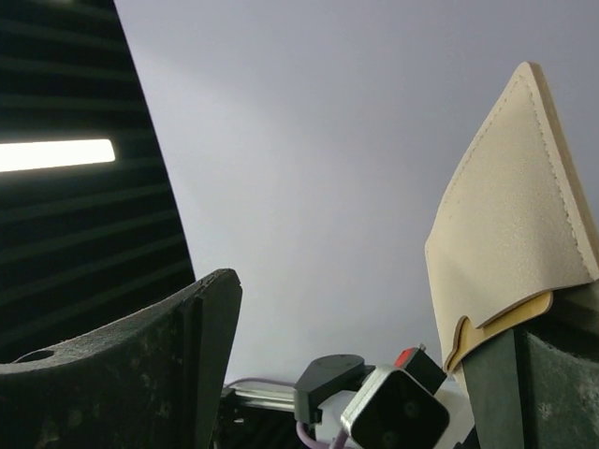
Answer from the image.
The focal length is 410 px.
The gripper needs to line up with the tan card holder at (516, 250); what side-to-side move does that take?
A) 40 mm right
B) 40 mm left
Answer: A
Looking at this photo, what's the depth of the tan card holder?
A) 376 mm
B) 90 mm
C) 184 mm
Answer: B
